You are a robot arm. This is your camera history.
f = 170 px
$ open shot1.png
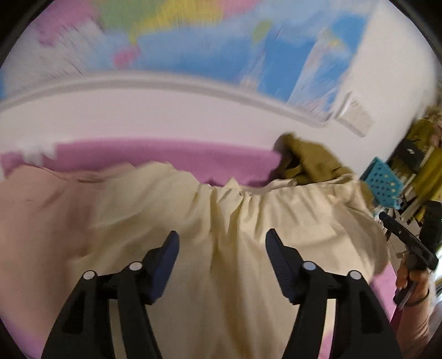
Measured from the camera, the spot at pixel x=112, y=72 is 16.8 centimetres away.
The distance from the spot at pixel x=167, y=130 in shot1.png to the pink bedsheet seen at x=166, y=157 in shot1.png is 4.8 centimetres.
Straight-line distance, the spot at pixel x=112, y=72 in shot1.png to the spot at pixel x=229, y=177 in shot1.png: 29.8 centimetres.
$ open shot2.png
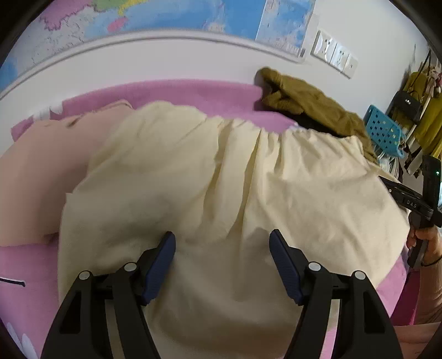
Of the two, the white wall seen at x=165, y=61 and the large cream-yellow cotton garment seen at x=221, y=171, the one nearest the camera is the large cream-yellow cotton garment.
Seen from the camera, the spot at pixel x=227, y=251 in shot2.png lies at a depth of 11.3 centimetres.
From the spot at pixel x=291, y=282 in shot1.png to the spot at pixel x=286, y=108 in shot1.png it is 33.3 centimetres.
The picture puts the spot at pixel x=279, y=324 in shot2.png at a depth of 7.7 centimetres.
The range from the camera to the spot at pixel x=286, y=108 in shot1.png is 30.6 centimetres.
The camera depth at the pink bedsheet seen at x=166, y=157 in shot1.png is 28.7 centimetres.
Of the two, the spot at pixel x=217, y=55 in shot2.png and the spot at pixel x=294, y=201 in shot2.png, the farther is the spot at pixel x=217, y=55 in shot2.png.
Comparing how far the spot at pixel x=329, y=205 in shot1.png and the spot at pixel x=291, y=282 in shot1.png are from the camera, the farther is the spot at pixel x=329, y=205 in shot1.png.
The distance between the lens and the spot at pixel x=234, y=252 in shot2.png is 11.2 centimetres.
